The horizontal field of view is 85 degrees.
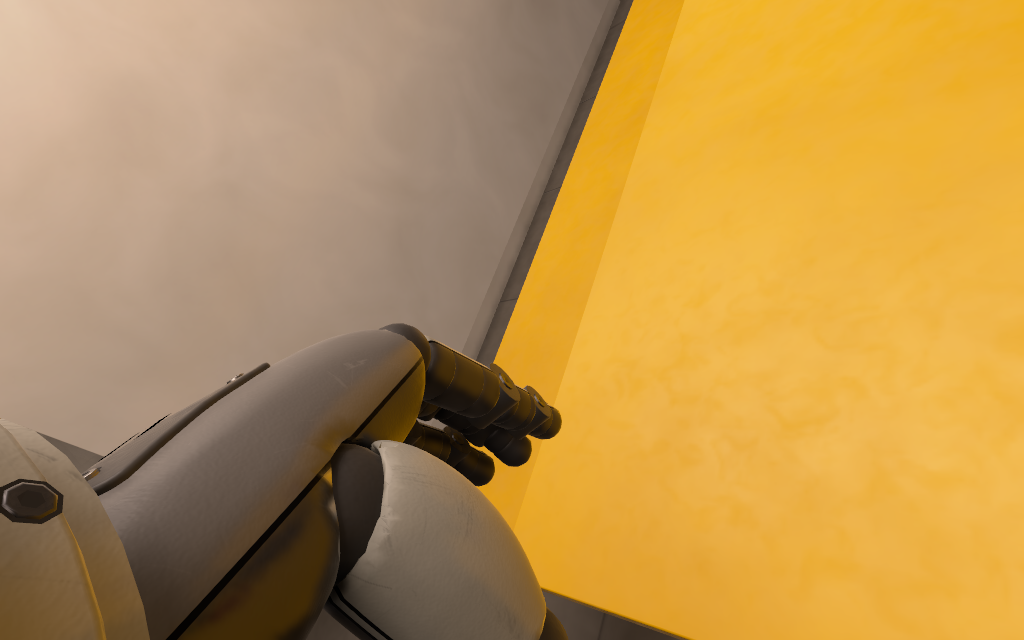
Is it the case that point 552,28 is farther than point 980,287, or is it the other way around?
point 552,28

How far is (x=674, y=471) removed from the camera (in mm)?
465

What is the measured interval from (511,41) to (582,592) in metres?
2.517

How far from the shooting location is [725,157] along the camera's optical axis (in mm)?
635

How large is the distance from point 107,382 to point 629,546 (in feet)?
4.672

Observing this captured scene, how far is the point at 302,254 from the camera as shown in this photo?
1.740 m

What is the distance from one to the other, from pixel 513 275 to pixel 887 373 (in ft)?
6.474

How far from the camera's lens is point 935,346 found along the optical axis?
383 mm

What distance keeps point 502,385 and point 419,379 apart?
47mm

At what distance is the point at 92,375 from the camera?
4.429ft

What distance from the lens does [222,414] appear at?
2.79 inches

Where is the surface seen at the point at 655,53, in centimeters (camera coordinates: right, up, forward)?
(39.1, 72.5, 151.3)

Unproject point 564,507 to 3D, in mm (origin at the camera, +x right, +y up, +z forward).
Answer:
(49, -176, 521)

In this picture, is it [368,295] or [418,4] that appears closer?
[368,295]

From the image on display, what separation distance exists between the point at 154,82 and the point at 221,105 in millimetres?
167

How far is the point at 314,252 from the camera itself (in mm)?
1767

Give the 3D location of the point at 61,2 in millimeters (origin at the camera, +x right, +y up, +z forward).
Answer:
(-1117, 787, 1378)

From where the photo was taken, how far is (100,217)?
139.1 centimetres

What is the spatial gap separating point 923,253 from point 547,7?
2711 millimetres

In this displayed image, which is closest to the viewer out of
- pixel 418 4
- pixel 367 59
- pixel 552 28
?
pixel 367 59

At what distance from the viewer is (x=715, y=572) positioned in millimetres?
400

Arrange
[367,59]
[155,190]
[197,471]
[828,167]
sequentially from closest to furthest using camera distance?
1. [197,471]
2. [828,167]
3. [155,190]
4. [367,59]

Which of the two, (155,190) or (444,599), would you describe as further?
(155,190)
